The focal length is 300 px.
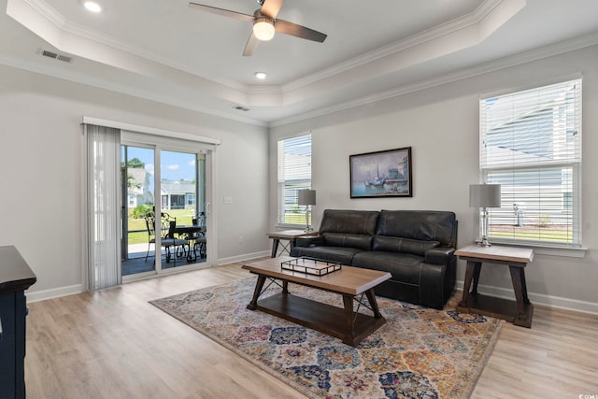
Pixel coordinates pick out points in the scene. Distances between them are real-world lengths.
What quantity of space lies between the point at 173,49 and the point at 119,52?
0.62 meters

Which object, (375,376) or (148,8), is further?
(148,8)

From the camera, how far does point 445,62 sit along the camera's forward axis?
11.6 ft

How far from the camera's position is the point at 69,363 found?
7.07 ft

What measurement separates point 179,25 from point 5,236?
3.03 metres

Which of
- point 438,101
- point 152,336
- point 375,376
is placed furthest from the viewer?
point 438,101

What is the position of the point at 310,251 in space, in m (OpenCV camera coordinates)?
(0.16, 0.73, 4.15)

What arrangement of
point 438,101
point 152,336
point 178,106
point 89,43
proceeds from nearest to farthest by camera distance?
point 152,336
point 89,43
point 438,101
point 178,106

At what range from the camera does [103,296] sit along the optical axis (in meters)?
3.63

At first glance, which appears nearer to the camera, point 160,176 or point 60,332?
point 60,332

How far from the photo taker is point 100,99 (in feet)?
13.1

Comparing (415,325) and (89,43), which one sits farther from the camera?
(89,43)

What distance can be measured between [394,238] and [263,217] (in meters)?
2.98

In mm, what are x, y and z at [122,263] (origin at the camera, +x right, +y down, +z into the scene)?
(-2897, 1045, 4879)

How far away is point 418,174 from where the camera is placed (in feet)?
13.8

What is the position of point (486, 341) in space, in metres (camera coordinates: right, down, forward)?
(1.54, 1.17, 2.43)

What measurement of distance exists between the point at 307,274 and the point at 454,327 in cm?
142

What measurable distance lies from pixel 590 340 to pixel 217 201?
4964 millimetres

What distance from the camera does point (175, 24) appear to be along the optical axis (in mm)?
3203

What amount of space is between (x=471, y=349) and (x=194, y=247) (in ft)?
14.7

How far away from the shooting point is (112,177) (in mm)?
4031

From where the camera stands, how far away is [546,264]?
10.7 feet

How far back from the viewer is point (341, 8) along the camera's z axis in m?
2.98
